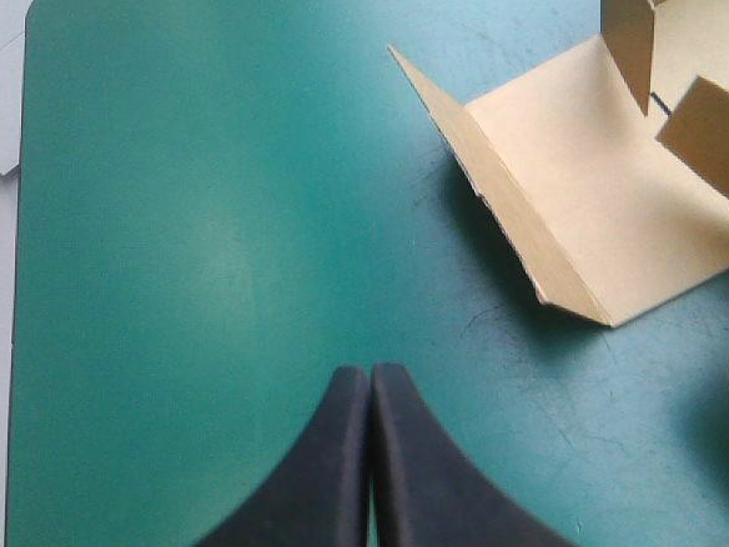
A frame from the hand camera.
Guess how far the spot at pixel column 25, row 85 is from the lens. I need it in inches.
Around 22.6 inches.
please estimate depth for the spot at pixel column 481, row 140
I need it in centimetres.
Around 40.3 centimetres.
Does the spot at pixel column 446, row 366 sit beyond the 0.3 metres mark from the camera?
Yes.
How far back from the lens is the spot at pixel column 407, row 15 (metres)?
Around 0.478 metres.
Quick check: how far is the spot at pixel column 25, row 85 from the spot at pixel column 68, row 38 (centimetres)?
Around 6.0 centimetres.
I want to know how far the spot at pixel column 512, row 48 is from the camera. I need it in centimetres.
Around 44.1 centimetres.
